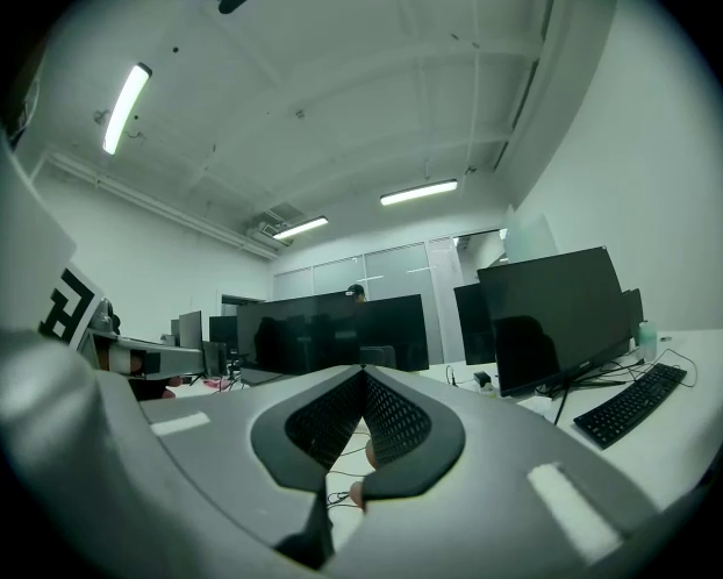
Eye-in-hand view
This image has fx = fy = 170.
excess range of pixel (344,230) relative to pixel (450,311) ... 80 centimetres
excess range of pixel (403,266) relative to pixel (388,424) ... 285 centimetres
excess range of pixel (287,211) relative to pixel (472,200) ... 85 centimetres
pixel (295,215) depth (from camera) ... 363 centimetres
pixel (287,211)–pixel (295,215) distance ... 23 centimetres
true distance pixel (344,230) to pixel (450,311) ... 244 centimetres
